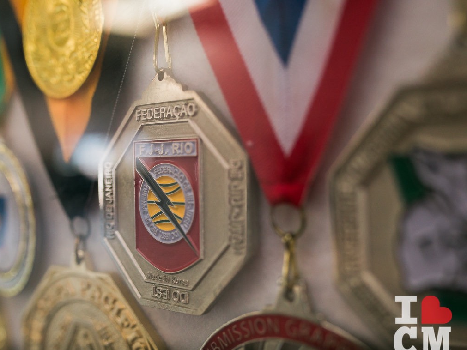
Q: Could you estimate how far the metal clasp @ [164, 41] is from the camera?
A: Roughly 19.5cm from the viewpoint.
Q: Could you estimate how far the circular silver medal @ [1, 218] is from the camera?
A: Roughly 27.2cm from the viewpoint.
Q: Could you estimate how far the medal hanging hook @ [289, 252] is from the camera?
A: Roughly 17.3cm from the viewpoint.
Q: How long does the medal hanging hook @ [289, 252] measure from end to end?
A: Best guess, 2.5cm.
